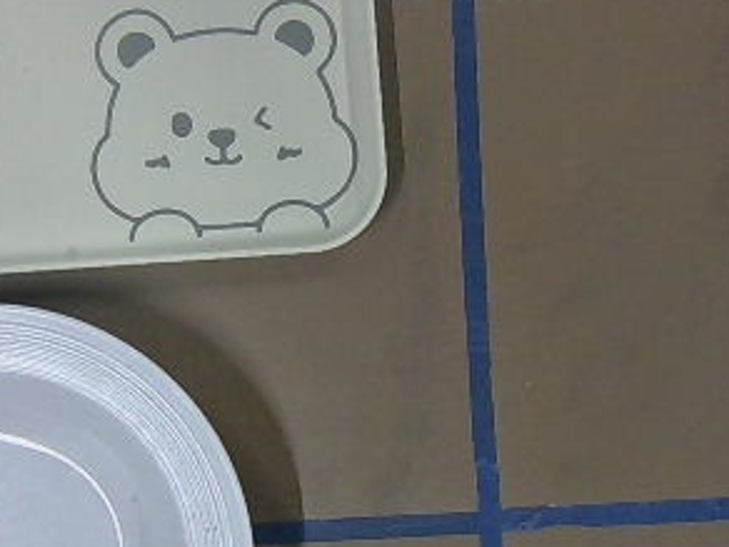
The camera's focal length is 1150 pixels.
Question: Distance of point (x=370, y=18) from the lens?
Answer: The distance between the lens and point (x=370, y=18) is 20 inches.

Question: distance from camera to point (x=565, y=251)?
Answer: In this image, the depth of point (x=565, y=251) is roughly 20 inches.

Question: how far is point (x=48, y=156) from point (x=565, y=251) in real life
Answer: The 3D distance between point (x=565, y=251) and point (x=48, y=156) comes to 9 inches.

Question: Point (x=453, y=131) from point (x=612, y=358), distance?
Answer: distance from point (x=453, y=131) to point (x=612, y=358) is roughly 5 inches

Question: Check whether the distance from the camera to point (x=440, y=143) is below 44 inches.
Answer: Yes.

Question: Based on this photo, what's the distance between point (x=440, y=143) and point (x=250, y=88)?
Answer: Measured point to point, point (x=440, y=143) and point (x=250, y=88) are 3 inches apart.

